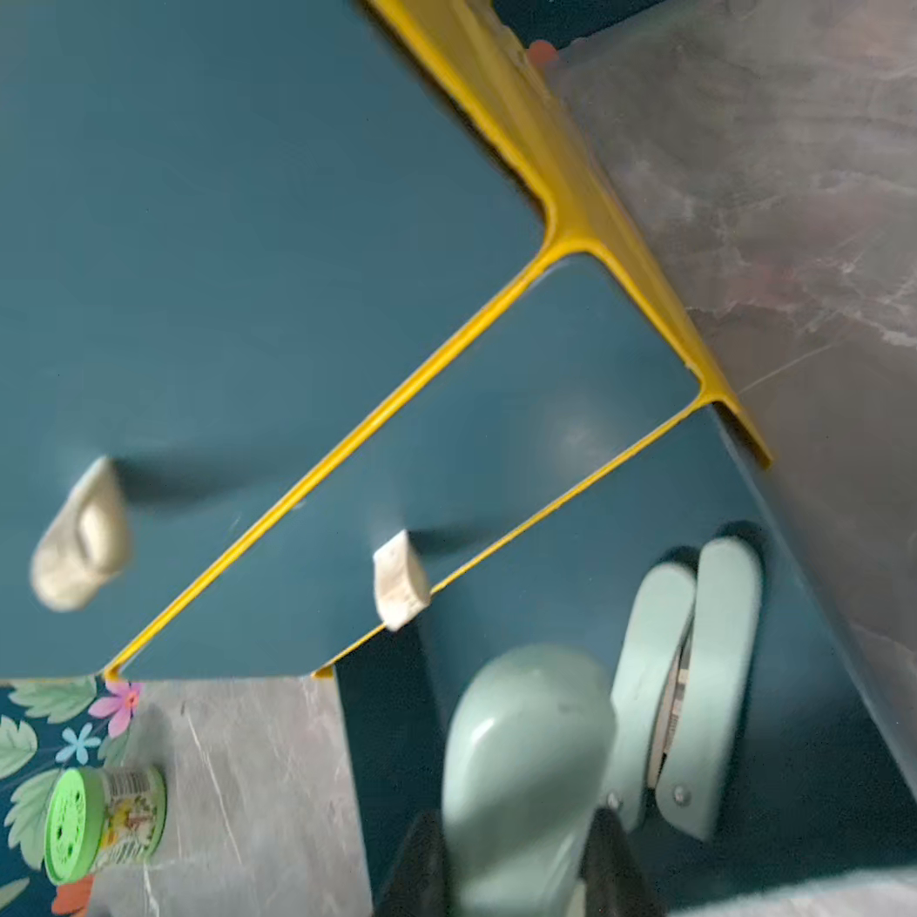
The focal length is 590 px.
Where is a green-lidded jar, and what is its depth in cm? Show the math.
Location: (104, 818)
Endpoints: (45, 827), (163, 825)
Span in pixels = sqrt((163 - 45)^2 + (827 - 825)^2) = 118 px
True span: about 8.3 cm
Depth = focal length * true span / span in pixels = 590 * 8.3 / 118 = 41.5 cm
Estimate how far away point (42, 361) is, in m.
0.088
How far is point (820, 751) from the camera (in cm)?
19.2
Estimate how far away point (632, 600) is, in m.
0.236
